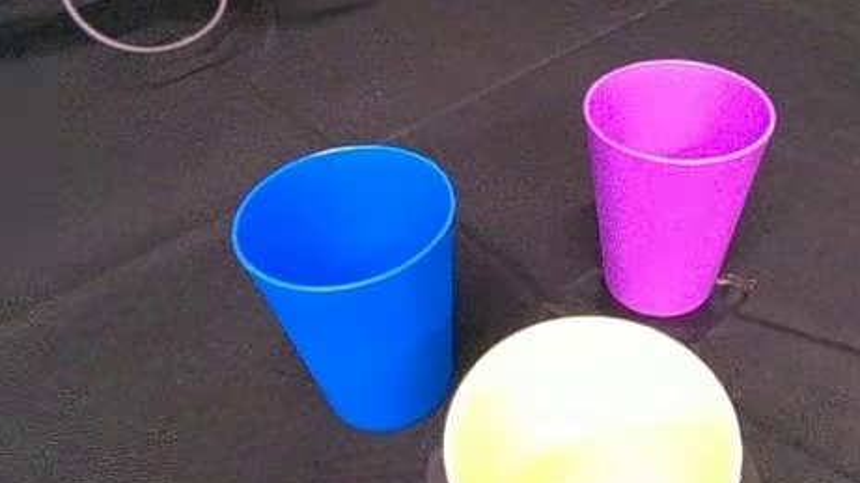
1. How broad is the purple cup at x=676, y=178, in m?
I'd say 0.053 metres.
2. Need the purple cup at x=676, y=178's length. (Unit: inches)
Best guess, 3.7 inches.
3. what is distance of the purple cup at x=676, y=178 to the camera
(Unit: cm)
It's about 22.8 centimetres away.
